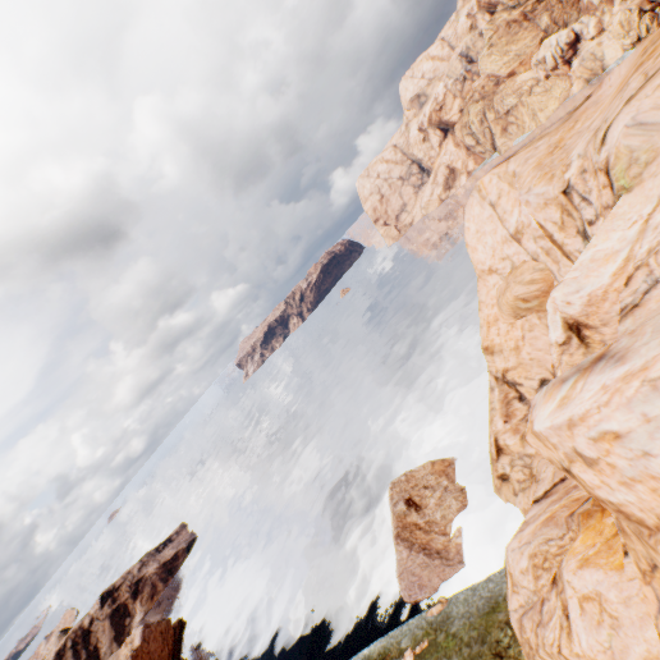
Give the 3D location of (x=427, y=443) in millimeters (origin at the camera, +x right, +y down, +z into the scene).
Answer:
(11377, 13388, 48910)

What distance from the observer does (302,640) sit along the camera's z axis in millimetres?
40845

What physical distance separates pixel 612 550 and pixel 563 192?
15557 mm

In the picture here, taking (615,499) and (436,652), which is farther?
(436,652)

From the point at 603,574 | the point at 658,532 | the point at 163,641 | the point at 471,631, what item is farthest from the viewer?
the point at 163,641

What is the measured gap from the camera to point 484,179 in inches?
1204

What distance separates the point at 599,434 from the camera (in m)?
7.48

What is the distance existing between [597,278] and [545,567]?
1512cm

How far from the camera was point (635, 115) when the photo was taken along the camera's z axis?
50.5 feet

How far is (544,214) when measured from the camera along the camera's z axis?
2258cm

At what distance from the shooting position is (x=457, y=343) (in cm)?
6119

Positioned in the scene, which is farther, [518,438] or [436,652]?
[518,438]

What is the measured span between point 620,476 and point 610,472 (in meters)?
0.20

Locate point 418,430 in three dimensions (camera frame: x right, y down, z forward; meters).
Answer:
(11.06, 12.73, 52.35)

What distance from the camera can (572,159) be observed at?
65.7 ft

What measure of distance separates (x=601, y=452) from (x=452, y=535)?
33.1 m

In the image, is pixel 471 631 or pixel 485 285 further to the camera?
pixel 485 285

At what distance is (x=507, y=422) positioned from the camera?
34.5m

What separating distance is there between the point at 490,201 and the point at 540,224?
294 inches

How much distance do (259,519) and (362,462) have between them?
27.2m

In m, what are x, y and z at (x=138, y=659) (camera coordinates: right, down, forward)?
(-25.73, 44.29, 52.37)

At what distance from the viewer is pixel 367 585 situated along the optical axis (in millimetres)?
39484

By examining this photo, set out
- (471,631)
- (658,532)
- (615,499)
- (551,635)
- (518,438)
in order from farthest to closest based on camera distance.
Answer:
1. (518,438)
2. (471,631)
3. (551,635)
4. (615,499)
5. (658,532)
